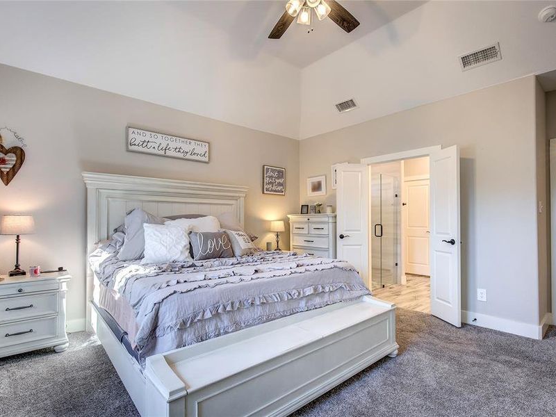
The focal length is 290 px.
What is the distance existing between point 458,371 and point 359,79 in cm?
333

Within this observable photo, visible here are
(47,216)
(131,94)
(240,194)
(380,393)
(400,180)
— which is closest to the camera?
(380,393)

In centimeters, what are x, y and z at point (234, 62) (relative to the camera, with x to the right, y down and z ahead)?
(-54, -179, 355)

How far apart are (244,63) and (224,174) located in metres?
1.48

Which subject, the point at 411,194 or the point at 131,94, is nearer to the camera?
the point at 131,94

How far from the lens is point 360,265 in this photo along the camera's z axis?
4.18 meters

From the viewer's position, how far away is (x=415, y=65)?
3.39 m

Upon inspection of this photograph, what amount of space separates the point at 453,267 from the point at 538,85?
208 centimetres

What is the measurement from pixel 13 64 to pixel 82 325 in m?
2.59

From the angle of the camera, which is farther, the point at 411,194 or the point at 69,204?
the point at 411,194

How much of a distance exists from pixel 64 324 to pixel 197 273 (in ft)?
4.68

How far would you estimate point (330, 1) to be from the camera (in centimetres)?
221

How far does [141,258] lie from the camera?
2635 millimetres

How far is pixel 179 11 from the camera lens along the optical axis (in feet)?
9.21

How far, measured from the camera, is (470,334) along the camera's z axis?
9.75 feet

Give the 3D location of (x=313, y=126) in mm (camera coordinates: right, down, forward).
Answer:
(574, -1363, 4823)

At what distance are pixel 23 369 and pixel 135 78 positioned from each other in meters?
2.88

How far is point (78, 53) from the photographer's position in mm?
2757

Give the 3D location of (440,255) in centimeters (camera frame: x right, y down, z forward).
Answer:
(186, 54, 339)

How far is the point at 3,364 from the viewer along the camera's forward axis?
2.17 metres

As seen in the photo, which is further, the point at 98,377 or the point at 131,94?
the point at 131,94

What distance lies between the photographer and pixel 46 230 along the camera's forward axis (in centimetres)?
276

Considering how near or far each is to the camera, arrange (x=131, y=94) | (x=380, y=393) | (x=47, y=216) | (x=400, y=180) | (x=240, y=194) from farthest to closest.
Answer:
(x=400, y=180)
(x=240, y=194)
(x=131, y=94)
(x=47, y=216)
(x=380, y=393)
